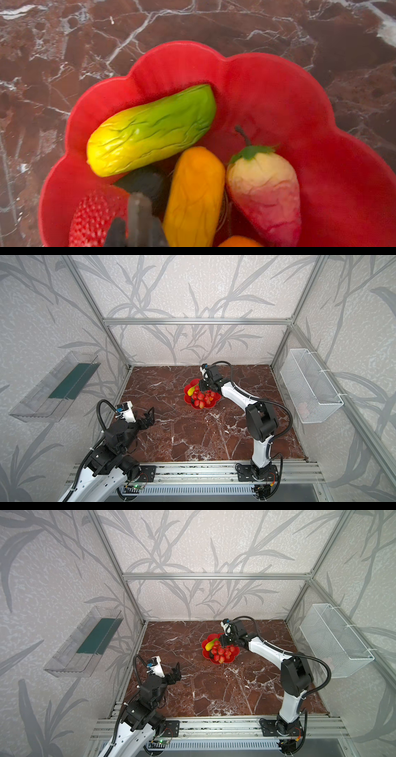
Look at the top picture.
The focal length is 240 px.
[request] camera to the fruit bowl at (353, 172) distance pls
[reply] approximately 201 millimetres
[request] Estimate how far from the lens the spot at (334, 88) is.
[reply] approximately 255 millimetres
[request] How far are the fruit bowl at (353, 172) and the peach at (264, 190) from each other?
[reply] approximately 58 millimetres
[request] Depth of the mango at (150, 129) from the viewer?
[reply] approximately 202 millimetres
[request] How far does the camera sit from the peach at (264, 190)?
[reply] approximately 195 millimetres
